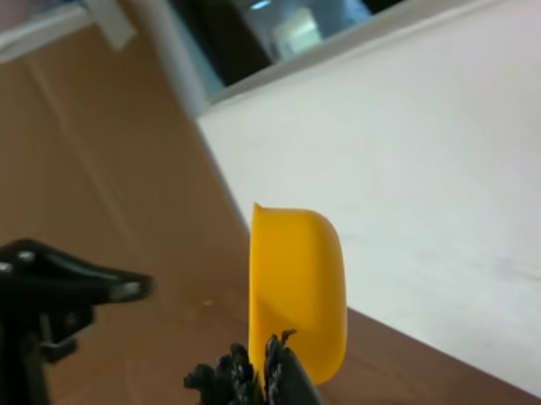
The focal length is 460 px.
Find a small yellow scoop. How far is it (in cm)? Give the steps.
Location: (297, 288)
Edge pixels: (251, 293), (346, 295)
Size in the image = sqrt((346 - 251)^2 + (295 - 293)^2) = 95 px
True size ≈ 2.6 cm
Distance = focal length * true size / size in the image = 460 * 2.6 / 95 = 12.6 cm
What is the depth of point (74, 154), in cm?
82.0
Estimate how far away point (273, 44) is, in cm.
64.1
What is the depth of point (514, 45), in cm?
28.6
